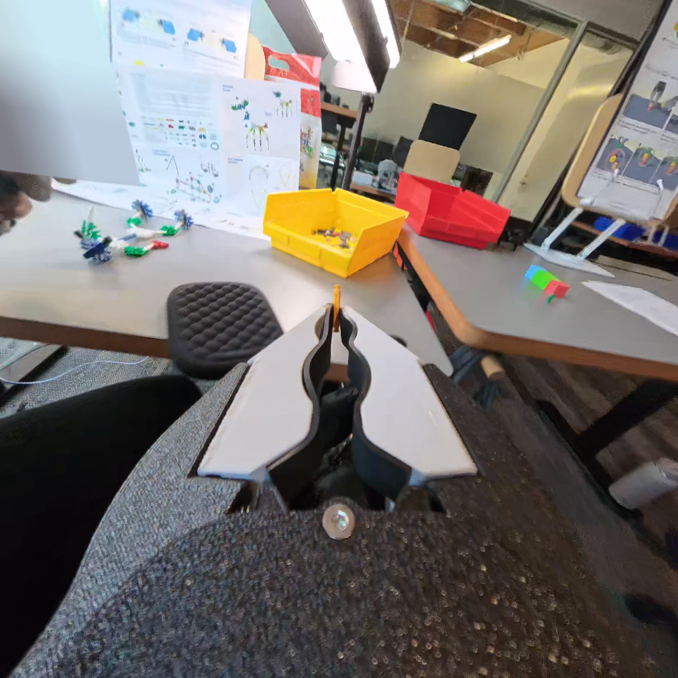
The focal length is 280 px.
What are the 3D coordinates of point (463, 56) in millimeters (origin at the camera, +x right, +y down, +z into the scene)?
(1493, -3382, 3403)

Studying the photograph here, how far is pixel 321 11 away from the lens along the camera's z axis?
0.642m

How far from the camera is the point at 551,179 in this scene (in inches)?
159.68

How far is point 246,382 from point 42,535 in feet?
1.085

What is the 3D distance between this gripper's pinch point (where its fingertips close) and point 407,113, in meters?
4.469

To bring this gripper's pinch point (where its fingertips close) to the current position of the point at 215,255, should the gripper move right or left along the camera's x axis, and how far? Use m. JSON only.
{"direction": "left", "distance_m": 0.227}

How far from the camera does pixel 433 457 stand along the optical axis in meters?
0.067

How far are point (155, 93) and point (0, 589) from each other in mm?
858

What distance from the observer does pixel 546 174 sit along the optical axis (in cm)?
404.0

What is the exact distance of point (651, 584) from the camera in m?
0.906

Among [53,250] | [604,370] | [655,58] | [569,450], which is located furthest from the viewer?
[604,370]

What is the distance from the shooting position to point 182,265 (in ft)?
1.531

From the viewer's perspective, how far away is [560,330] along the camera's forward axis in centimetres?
43.4

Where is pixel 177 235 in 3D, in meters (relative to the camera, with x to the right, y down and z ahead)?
(-0.316, -0.203, 0.558)

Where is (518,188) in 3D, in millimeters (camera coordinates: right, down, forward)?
(2622, -2209, 4161)

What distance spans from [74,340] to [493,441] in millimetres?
410

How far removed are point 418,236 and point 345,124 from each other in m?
1.542

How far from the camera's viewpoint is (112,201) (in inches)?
24.41

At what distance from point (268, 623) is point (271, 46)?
424.4 centimetres

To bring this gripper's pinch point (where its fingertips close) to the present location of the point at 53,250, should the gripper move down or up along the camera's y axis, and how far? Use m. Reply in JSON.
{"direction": "up", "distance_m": 0.115}

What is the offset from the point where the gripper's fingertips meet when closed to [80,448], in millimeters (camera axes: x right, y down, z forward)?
(-275, 131, 150)

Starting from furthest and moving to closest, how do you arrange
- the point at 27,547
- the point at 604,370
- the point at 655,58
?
the point at 604,370 → the point at 655,58 → the point at 27,547

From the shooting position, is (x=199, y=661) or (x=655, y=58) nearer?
(x=199, y=661)

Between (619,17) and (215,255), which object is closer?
(215,255)

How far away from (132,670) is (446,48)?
4986mm

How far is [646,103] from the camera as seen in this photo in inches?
26.07

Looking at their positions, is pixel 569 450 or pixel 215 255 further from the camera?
pixel 569 450
